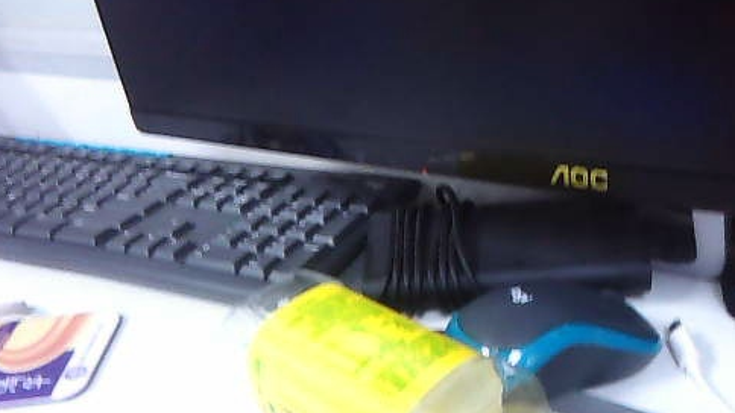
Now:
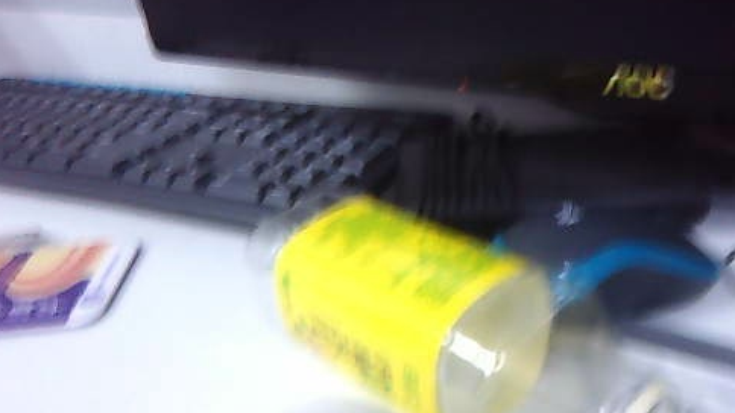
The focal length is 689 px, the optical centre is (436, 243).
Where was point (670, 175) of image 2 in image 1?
[618, 249]
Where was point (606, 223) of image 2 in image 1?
[554, 304]
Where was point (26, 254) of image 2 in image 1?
[13, 322]
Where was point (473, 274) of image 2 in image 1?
[429, 359]
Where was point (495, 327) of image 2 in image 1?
[449, 412]
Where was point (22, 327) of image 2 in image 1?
[9, 399]
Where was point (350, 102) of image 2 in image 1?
[325, 168]
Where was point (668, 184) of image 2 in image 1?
[616, 258]
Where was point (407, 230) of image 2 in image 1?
[371, 314]
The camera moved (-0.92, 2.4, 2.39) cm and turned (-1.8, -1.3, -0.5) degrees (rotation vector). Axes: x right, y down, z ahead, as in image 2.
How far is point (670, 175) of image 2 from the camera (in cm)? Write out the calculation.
In image 1: (618, 249)
Lens distortion: small
Corrected for the turn = (618, 249) rotated by (1.8, 1.3, 0.5) degrees = (635, 229)
Parallax in y = 229 - 175 = 54 px
Pixels from centre = 229 - 243 = -14 px
Depth = (focal length × move down - pixels from centre × move ahead) / parallax = (689 × 2.4 - (-14) × 2.39) / 54 = (1653.6 - (-33.46)) / 54 = 1687.06 / 54 = 31.2 cm
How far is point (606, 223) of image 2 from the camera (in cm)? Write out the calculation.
In image 1: (554, 304)
Lens distortion: small
Corrected for the turn = (554, 304) rotated by (1.8, 1.3, 0.5) degrees = (569, 284)
Parallax in y = 284 - 223 = 61 px
Pixels from centre = 284 - 243 = 41 px
Depth = (focal length × move down - pixels from centre × move ahead) / parallax = (689 × 2.4 - 41 × 2.39) / 61 = (1653.6 - 97.99) / 61 = 1555.61 / 61 = 25.5 cm
